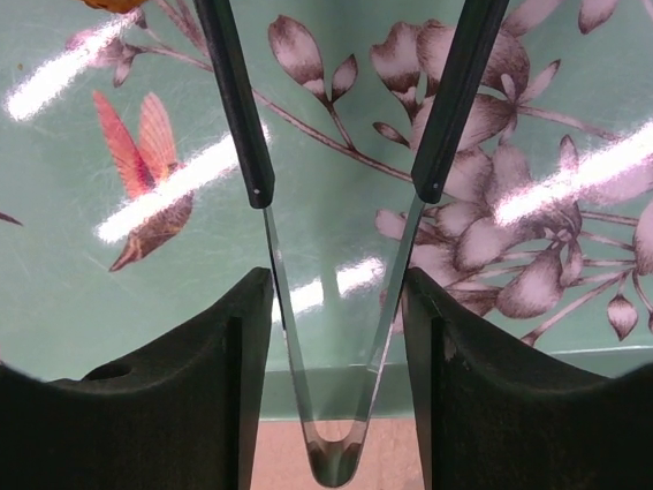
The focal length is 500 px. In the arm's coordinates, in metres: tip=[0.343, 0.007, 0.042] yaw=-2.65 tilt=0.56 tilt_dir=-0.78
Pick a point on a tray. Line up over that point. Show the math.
Tray: pixel (622, 235)
Going straight down, the gripper lands at: (350, 245)
Gap right in the image ≈ 0.087 m
Gap up in the image ≈ 0.009 m
Image right, in the arm's axes = (cos(yaw), sin(yaw)) = (cos(-2.65), sin(-2.65)) = (-0.882, -0.472)
Image up, in the arm's axes = (-sin(yaw), cos(yaw)) = (0.472, -0.882)
Move = gap right × image right + gap up × image up = 0.087 × (-0.882, -0.472) + 0.009 × (0.472, -0.882) = (-0.072, -0.049) m
Goal = tip + move = (0.343, 0.007) + (-0.072, -0.049) = (0.271, -0.042) m
Length of the move = √((-0.072)² + (-0.049)²) = 0.087 m
Lined up before moving (within 0.02 m)? 0.087 ≥ 0.02, so no
